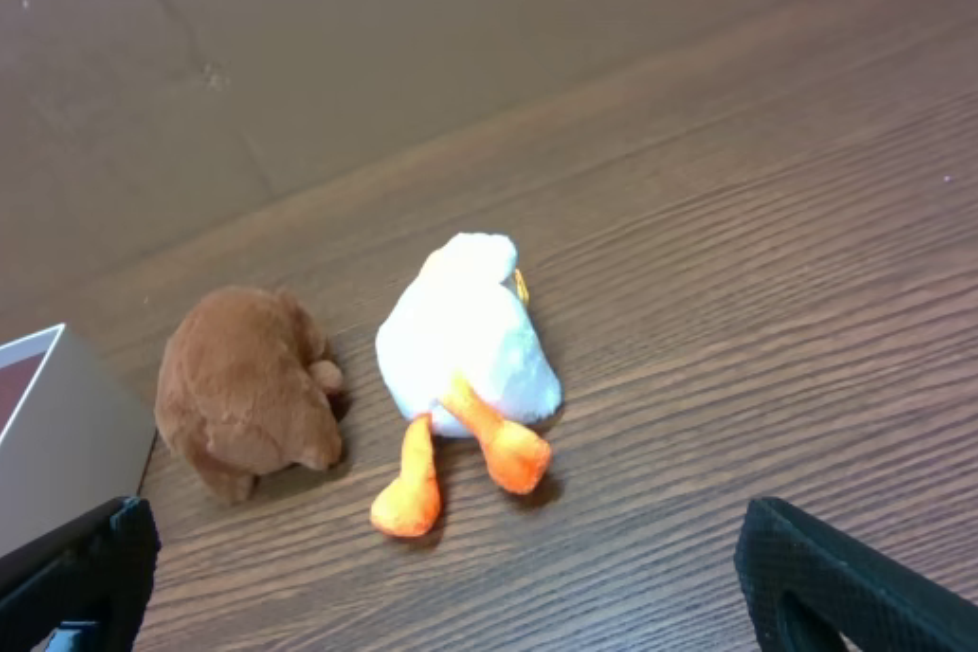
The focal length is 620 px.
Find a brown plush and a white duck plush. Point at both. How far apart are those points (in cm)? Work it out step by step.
Brown plush: at (247, 380), depth ~ 28.8 cm
White duck plush: at (470, 380), depth ~ 27.0 cm
Difference across the image ~ 10.4 cm
Depth difference = 28.8 - 27.0 = 1.8 cm
Straight-line distance = sqrt(difference across the image**2 + depth difference**2) = sqrt(10.4**2 + 1.8**2) = 10.6 cm
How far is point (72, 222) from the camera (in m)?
0.595
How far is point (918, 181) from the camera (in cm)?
34.0
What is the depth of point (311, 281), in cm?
47.4
